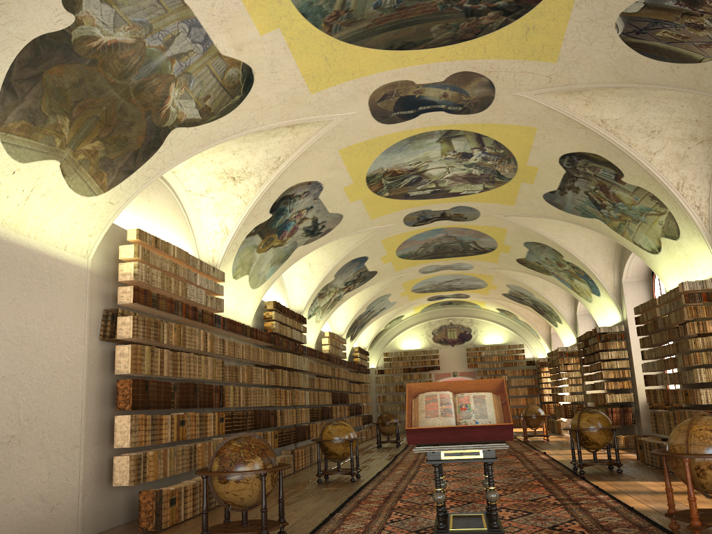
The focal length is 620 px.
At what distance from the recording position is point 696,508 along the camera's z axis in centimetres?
697

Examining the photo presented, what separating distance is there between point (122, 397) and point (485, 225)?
1392 cm

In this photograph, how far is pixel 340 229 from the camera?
18246 millimetres

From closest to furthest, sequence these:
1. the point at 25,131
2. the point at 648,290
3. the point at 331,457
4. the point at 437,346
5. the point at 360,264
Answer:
the point at 25,131
the point at 331,457
the point at 648,290
the point at 360,264
the point at 437,346

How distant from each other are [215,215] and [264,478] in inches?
293

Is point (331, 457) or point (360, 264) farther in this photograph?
point (360, 264)

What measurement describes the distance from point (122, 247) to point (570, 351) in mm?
24198

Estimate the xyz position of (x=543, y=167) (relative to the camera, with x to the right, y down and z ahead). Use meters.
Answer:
(4.48, -2.67, 14.75)

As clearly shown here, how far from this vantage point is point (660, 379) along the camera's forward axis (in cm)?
1412

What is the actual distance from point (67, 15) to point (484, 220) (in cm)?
1497

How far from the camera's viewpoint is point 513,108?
12.2 m

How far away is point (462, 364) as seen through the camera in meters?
37.8

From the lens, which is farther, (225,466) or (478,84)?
(478,84)

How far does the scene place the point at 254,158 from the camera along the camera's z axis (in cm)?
1276

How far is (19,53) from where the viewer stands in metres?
6.95

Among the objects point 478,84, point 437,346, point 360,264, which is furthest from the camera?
point 437,346

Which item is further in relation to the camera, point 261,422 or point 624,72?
point 261,422

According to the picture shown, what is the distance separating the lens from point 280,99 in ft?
35.3

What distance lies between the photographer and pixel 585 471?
554 inches

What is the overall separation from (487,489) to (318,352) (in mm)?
15109

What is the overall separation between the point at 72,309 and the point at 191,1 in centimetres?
470

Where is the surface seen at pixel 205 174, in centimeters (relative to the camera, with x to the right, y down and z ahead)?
(-316, -221, 1295)

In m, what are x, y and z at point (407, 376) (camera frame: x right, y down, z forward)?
(3.14, 5.90, 37.41)
